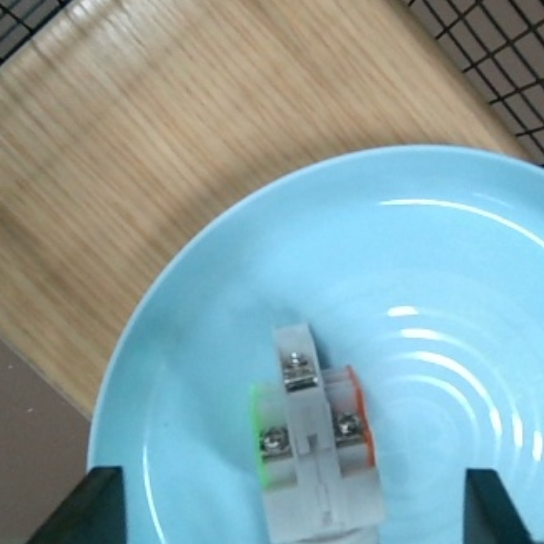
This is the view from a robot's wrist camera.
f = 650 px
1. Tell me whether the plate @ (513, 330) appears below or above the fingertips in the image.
In the image, the plate @ (513, 330) is above the fingertips.
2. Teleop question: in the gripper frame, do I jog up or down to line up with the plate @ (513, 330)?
You'd move up.
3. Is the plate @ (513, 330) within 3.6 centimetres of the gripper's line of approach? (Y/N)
N
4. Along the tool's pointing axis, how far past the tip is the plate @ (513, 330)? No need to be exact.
0.04 metres in the pointing direction.
